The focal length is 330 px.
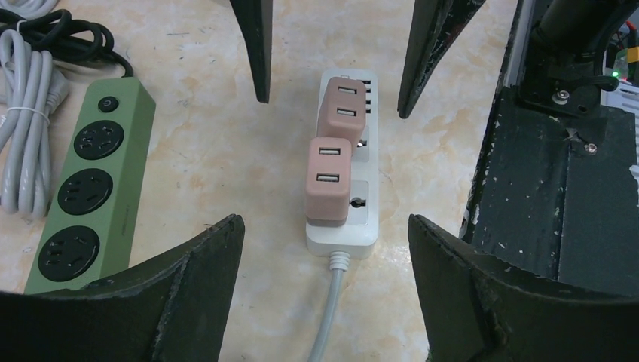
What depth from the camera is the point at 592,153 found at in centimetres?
27.1

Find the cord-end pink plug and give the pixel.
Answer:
[328,181]

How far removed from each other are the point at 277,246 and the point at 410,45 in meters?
0.162

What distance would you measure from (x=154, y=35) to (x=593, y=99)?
1.450 feet

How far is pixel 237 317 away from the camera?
8.61 inches

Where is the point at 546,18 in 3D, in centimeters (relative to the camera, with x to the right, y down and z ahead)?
(21.4, -15.7, 31.1)

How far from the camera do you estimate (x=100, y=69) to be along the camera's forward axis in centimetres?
32.6

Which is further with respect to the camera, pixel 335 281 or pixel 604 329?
pixel 335 281

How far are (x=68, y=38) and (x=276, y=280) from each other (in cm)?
30.3

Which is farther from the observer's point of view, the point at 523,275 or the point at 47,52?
the point at 47,52

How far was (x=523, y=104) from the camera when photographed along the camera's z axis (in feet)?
0.976

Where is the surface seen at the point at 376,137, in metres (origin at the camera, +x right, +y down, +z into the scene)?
(0.040, -0.033, 0.252)

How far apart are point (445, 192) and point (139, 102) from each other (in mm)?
266

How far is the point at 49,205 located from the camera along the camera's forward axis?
25.1 centimetres

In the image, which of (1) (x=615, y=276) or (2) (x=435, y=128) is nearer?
(1) (x=615, y=276)

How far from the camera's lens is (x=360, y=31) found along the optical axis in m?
0.352

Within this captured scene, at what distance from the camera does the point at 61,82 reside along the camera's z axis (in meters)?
0.295

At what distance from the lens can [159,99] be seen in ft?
1.009
